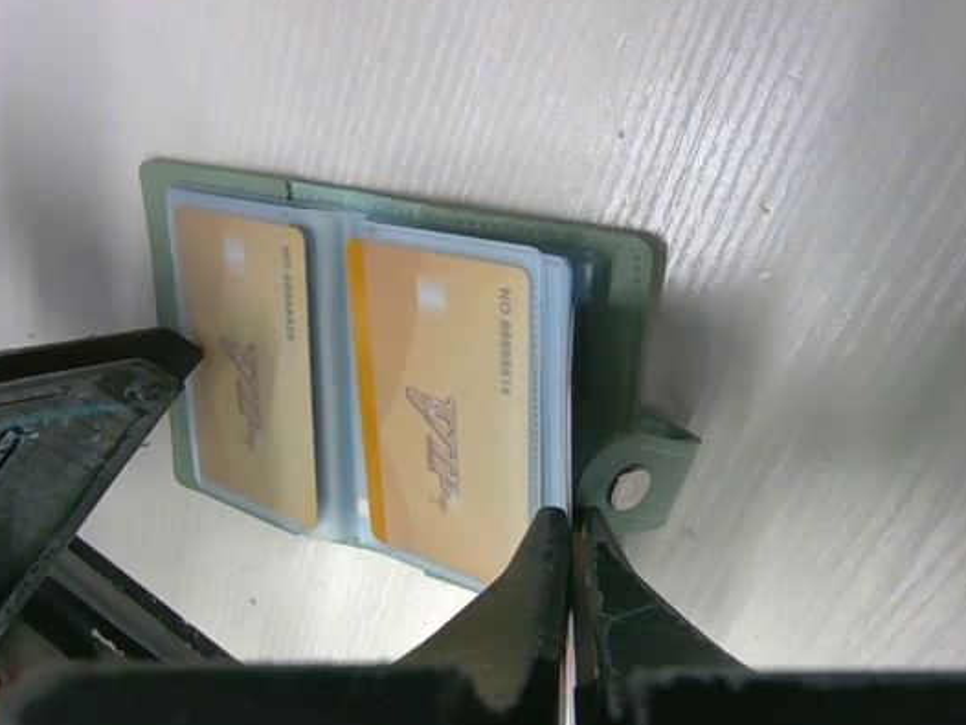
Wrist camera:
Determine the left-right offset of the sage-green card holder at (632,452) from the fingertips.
Right by 1.4cm.

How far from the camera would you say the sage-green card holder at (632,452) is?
17.7cm.

